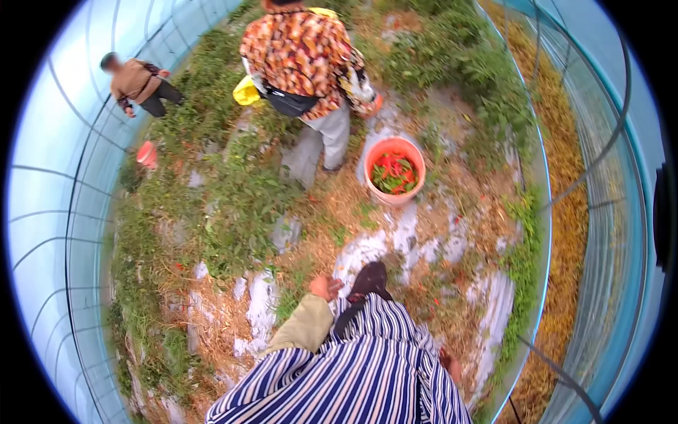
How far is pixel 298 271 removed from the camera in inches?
54.47

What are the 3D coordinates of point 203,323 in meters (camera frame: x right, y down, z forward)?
(-1.156, 0.905, 1.413)

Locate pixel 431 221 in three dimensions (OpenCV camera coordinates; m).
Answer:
(0.566, 0.027, 1.259)

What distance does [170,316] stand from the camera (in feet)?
4.632

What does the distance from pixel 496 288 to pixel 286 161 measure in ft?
5.640

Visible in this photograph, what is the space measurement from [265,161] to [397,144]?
3.222 feet

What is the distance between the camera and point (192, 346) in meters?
1.393

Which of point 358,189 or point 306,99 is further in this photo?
point 358,189

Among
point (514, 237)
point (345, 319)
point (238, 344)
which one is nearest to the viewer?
point (345, 319)

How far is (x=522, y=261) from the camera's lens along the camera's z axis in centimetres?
99.2

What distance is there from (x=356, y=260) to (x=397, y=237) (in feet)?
0.944

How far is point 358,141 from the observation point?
150.1cm

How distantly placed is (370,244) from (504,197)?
3.209 ft

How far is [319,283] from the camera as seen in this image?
0.607 m

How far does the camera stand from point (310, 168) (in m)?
1.562

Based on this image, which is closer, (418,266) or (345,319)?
(345,319)

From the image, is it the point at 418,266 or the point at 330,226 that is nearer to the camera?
the point at 418,266

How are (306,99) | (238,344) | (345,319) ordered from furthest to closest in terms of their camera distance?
(238,344) > (306,99) > (345,319)

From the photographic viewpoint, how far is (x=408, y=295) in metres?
1.154

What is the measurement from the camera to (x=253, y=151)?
1355 millimetres

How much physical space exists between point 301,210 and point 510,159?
5.290 feet

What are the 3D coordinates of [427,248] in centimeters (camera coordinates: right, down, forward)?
(53.9, 19.3, 123.8)

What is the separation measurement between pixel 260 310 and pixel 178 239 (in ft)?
3.704
